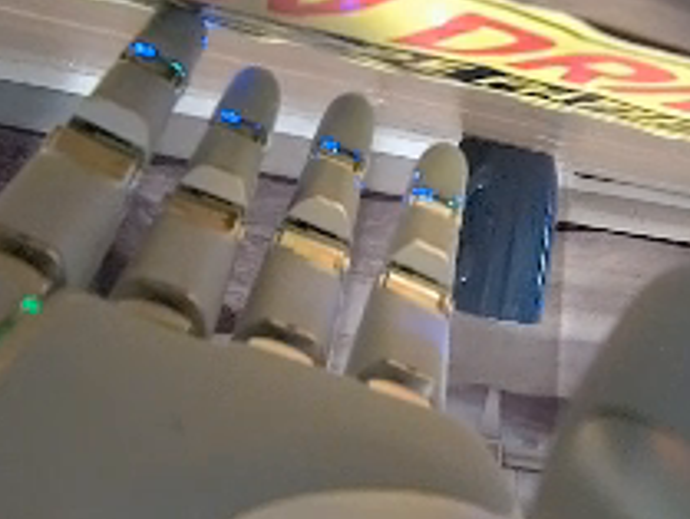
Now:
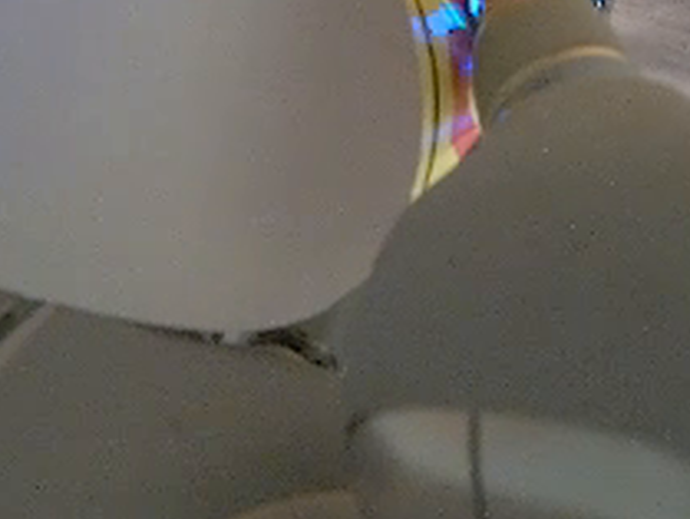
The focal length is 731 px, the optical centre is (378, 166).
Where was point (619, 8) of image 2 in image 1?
[570, 261]
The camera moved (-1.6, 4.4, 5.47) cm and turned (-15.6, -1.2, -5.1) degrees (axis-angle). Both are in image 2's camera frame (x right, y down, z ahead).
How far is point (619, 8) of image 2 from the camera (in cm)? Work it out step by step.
Match in image 1: (570, 261)
Lens distortion: small, but non-square pixels can throw off triangulation
Depth by eye ≈ 73.2 cm
